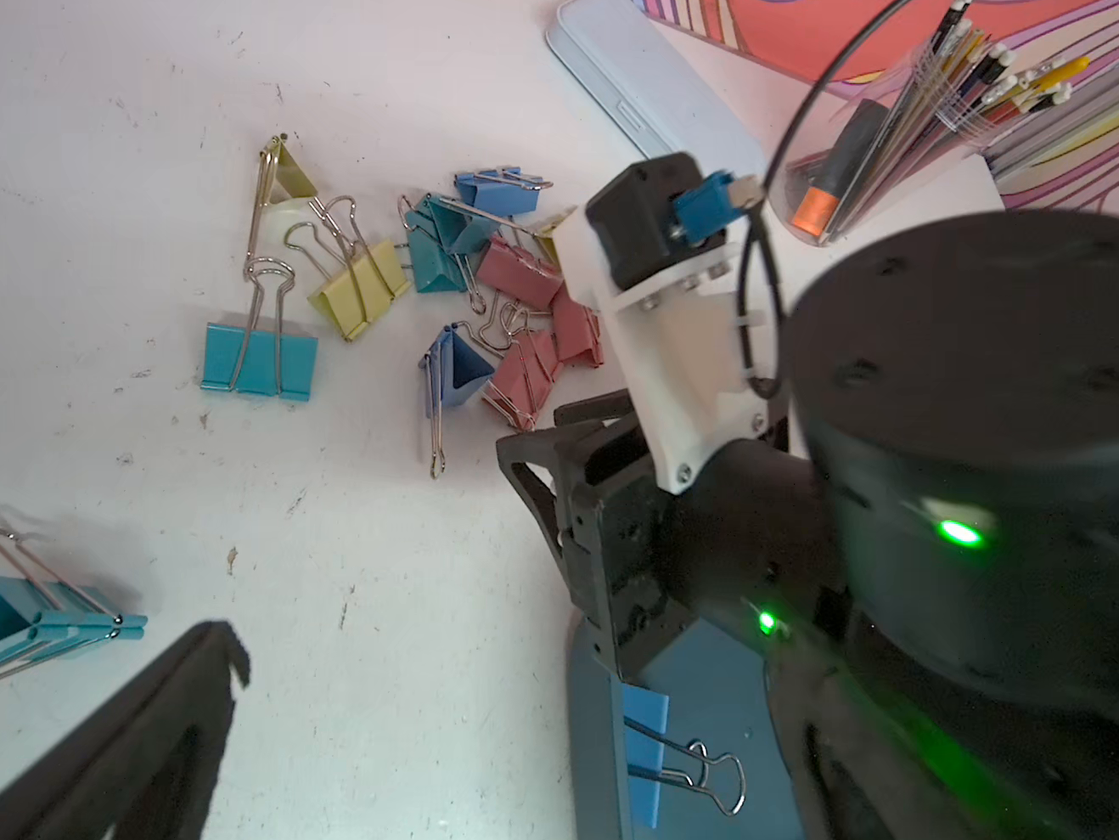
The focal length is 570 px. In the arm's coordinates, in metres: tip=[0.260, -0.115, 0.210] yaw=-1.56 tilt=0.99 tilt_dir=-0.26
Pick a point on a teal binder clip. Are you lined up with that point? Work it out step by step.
Teal binder clip: at (29, 622)
Spot straight below the gripper: (334, 648)
Offset right in the image ≈ -0.107 m
Offset up in the image ≈ 0.008 m
Image right, in the arm's axes = (cos(yaw), sin(yaw)) = (cos(-1.56), sin(-1.56)) = (0.011, -1.000)
Image up, in the arm's axes = (-sin(yaw), cos(yaw)) = (1.000, 0.011)
Move = offset right × image right + offset up × image up = -0.107 × (0.011, -1.000) + 0.008 × (1.000, 0.011) = (0.007, 0.107) m
Goal = tip + move = (0.260, -0.115) + (0.007, 0.107) = (0.267, -0.008) m
Distance to move = √(0.007² + 0.107²) = 0.107 m
Lined up (within 0.02 m)? 0.107 ≥ 0.02, so no
